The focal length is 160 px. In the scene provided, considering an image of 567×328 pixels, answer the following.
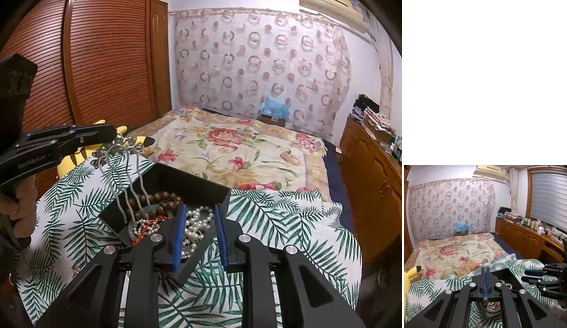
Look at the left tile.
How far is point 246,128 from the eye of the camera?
3.691 ft

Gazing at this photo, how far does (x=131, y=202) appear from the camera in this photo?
20.3 cm

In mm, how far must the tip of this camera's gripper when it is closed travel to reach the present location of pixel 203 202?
97

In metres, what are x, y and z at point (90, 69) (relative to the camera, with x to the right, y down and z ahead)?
(-0.667, -0.611, 0.611)

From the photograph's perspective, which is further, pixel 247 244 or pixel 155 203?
pixel 155 203

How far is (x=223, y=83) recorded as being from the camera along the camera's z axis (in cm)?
174.1

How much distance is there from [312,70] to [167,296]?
2051 mm

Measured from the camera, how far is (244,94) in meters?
1.71

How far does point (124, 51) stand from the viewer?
0.76 metres

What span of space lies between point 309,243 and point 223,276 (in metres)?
0.14

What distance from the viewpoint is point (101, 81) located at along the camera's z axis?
723 millimetres

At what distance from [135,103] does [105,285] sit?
126.4 cm

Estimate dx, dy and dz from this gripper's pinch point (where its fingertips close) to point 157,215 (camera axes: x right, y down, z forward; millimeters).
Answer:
(-63, 29, 81)

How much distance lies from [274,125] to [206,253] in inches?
49.10

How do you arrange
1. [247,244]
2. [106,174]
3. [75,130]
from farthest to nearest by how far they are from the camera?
[106,174] → [75,130] → [247,244]

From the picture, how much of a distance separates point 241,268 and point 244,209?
0.18m

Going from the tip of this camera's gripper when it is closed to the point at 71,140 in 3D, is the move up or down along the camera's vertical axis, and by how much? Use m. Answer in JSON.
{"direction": "up", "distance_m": 0.062}

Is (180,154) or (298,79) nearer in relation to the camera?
(180,154)

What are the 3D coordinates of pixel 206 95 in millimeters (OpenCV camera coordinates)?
(84, -1020, 1936)

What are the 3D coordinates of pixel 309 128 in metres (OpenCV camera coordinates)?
(1.323, -0.507, 1.487)

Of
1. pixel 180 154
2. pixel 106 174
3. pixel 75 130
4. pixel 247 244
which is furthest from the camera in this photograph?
pixel 180 154

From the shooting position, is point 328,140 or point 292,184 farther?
point 328,140

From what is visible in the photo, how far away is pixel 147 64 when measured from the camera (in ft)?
3.27

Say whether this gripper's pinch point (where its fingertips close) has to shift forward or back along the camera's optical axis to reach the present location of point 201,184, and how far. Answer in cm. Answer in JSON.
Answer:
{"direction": "forward", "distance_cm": 8.3}

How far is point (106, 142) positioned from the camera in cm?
13.5

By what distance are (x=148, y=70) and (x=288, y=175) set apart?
4.153ft

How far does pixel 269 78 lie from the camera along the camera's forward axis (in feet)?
4.79
